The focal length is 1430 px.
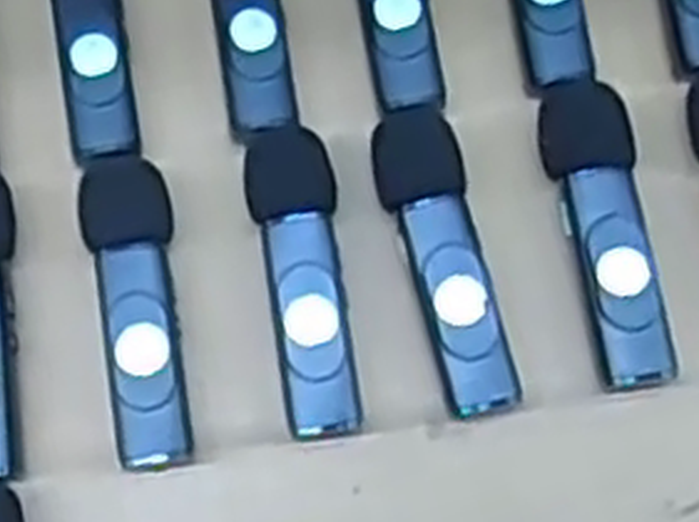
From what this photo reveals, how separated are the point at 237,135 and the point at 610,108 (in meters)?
0.081

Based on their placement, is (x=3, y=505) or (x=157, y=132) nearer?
(x=3, y=505)

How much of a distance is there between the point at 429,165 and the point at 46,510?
108mm

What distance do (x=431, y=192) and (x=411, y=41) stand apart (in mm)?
34

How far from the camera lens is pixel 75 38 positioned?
0.308 metres

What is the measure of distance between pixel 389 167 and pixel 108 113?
0.062 m

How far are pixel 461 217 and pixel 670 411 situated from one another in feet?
0.193

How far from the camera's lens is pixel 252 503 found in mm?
298

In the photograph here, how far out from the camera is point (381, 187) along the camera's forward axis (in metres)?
0.307

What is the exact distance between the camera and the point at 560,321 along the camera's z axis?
0.309 m

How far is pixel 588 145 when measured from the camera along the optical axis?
311 mm

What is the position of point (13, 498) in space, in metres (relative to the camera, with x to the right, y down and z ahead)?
(-0.067, 0.048, 0.286)

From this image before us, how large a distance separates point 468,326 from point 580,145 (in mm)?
49

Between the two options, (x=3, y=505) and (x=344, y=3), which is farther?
(x=344, y=3)

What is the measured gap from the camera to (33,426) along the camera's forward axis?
11.77 inches

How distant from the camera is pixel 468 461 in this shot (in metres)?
0.302

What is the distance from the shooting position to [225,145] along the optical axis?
12.29 inches

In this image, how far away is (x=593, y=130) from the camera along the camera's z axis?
31.2cm

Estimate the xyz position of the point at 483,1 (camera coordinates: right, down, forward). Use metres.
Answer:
(0.030, -0.059, 0.322)

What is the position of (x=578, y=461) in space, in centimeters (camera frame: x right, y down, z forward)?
(4.7, 4.1, 30.3)
